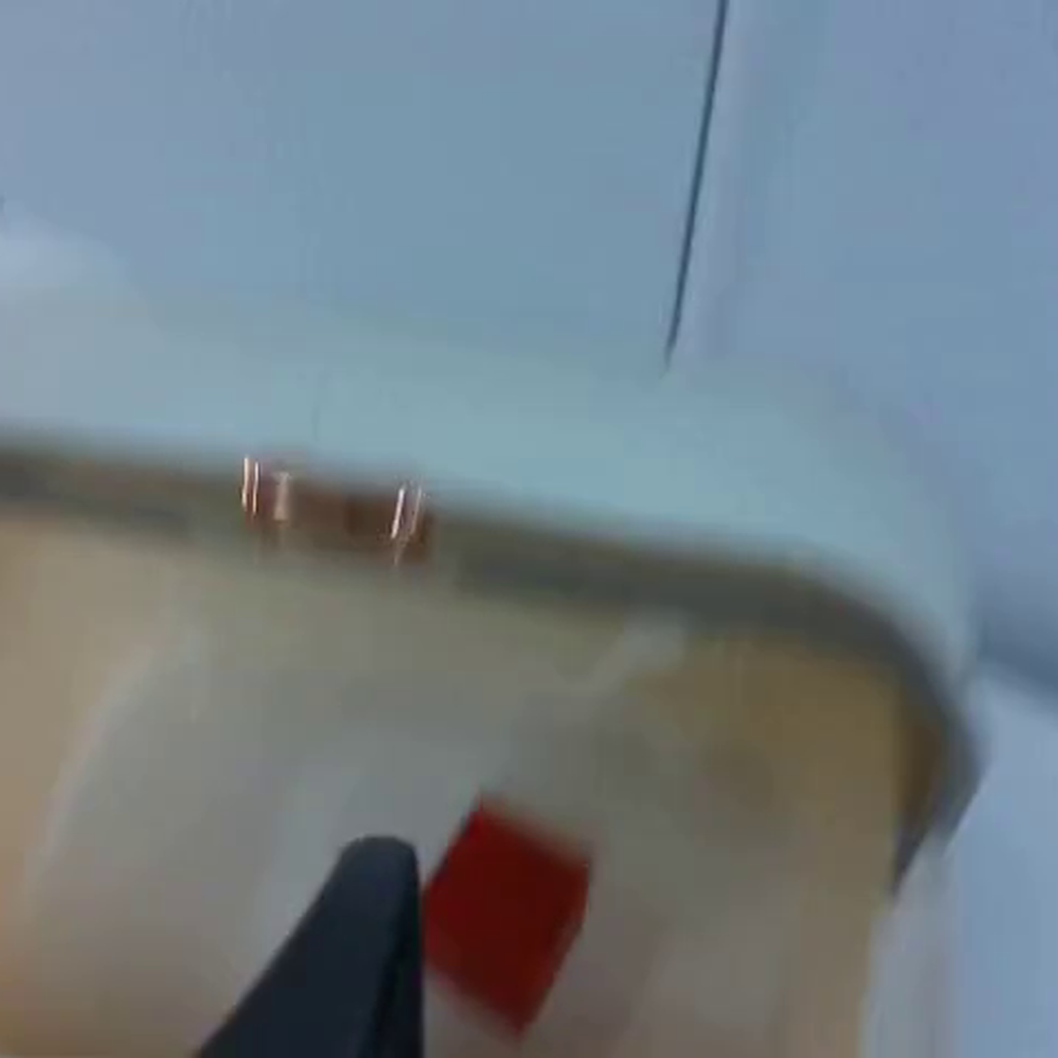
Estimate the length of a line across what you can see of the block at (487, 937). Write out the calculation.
Actual size ≈ 6.6 cm
Opposite edges: (458, 994), (541, 834)
Size in pixels = √((541 - 458)² + (994 - 834)²) = 180 px
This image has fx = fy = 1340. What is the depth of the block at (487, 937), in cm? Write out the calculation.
Depth = focal length × actual size / size in pixels = 1340 × 6.6 / 180 = 49.1 cm
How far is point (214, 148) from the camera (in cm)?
63.4
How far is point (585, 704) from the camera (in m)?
0.578
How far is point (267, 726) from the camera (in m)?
0.576
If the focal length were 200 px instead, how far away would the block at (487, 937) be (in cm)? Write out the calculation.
Depth = focal length × actual size / size in pixels = 200 × 6.6 / 180 = 7.3 cm
